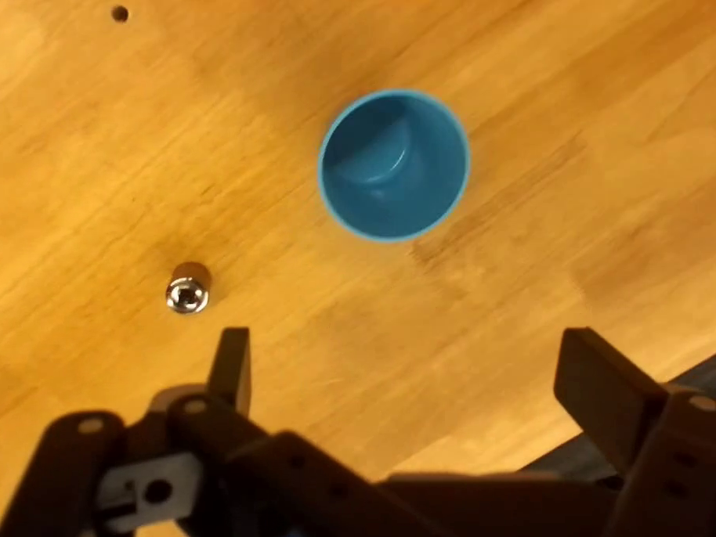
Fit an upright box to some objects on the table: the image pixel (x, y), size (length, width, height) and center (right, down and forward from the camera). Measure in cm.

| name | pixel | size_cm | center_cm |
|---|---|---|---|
| silver metal socket | [188, 290] | [2.5, 2.4, 3.0] | [-10.9, 1.1, 36.9] |
| blue plastic cup | [393, 164] | [7.8, 6.4, 7.4] | [1.7, -6.2, 33.6] |

